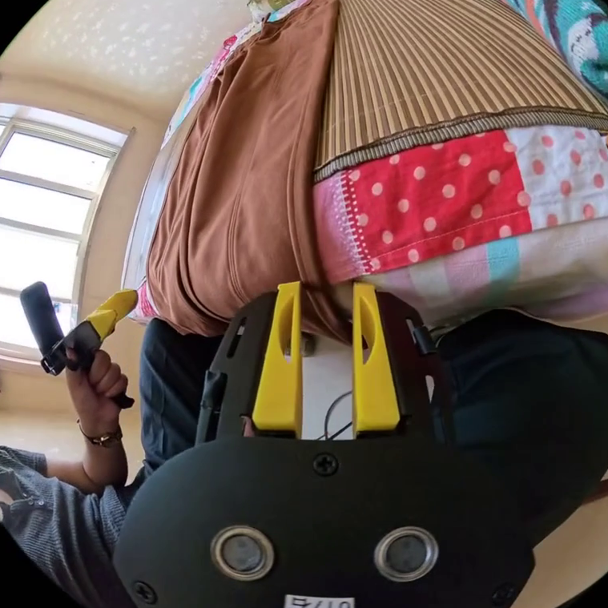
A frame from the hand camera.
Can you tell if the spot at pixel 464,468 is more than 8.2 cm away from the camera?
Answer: nope
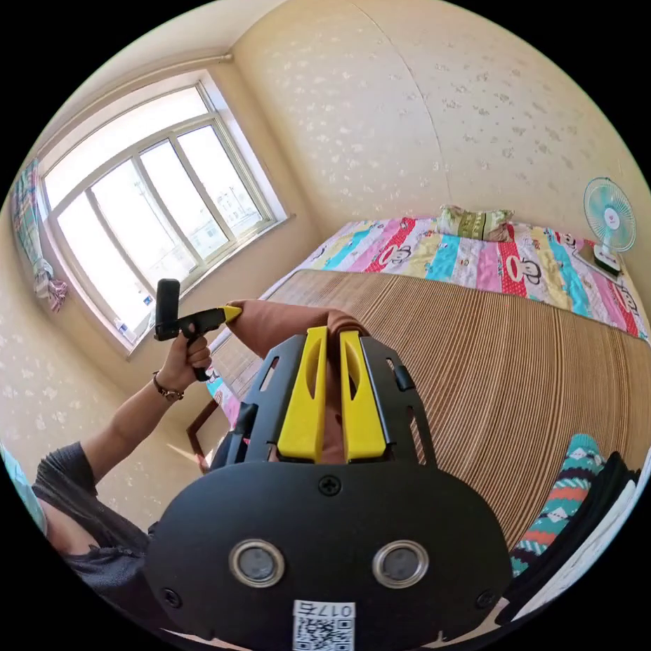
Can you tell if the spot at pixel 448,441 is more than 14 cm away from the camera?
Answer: yep
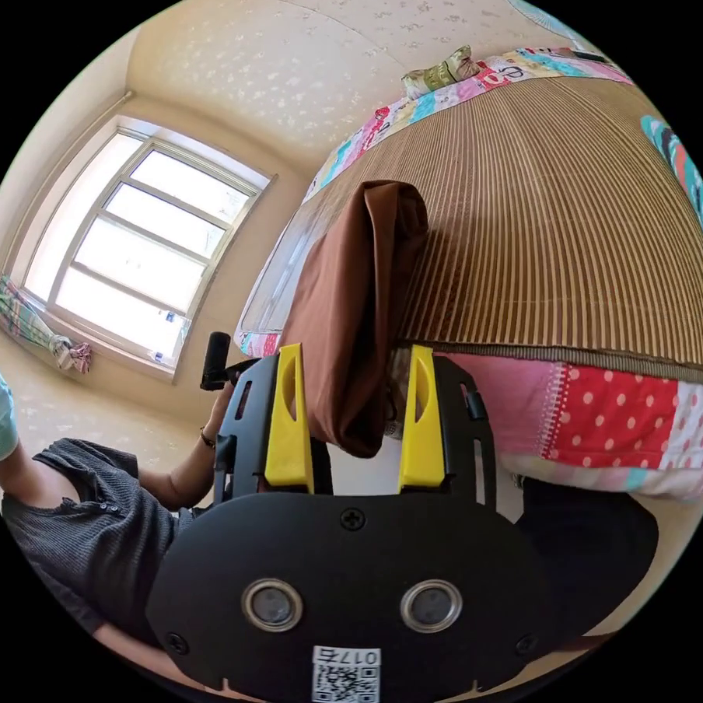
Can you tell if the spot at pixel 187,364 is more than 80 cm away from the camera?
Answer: yep
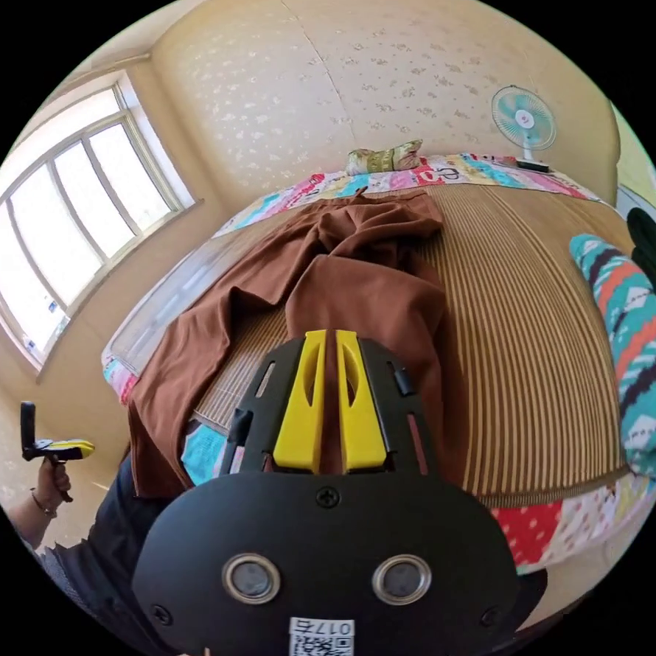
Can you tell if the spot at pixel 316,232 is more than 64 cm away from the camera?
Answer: nope
